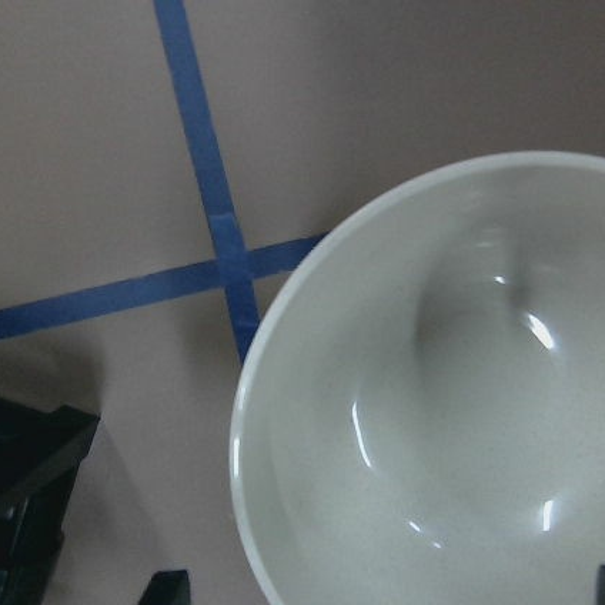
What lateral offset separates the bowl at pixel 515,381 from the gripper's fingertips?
4.9 cm right, more or less.
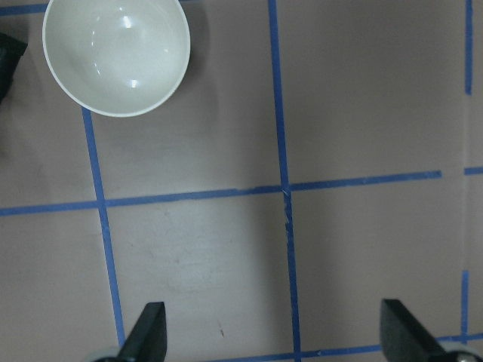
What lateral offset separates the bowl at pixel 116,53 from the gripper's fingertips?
16.9 cm left, more or less.
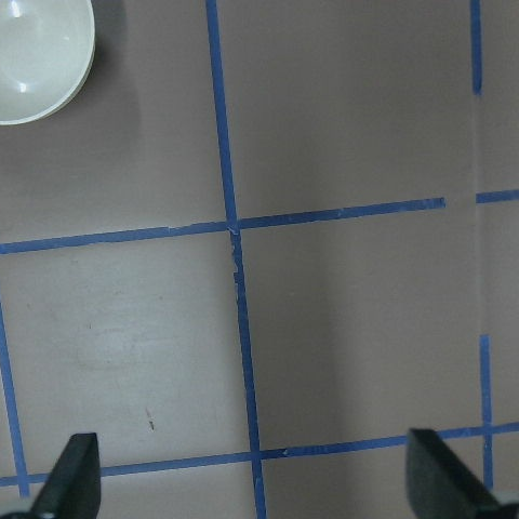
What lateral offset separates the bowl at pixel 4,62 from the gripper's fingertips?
20.5 cm left, more or less.
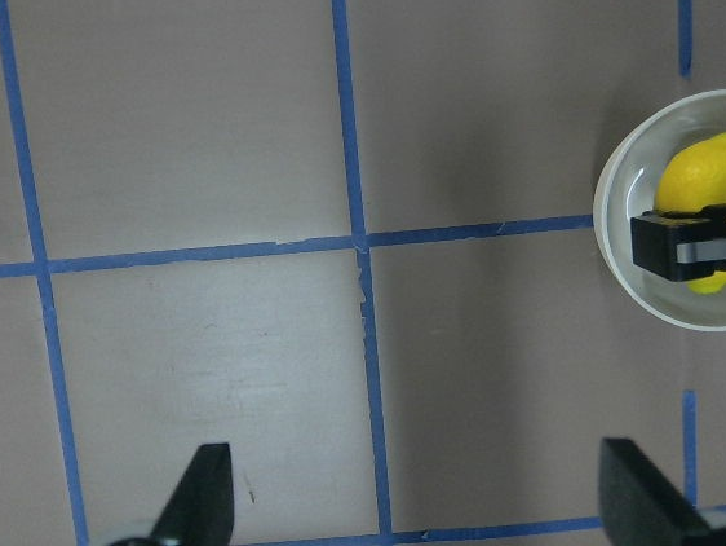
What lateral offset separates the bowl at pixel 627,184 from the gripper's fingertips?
17.5 cm right, more or less.
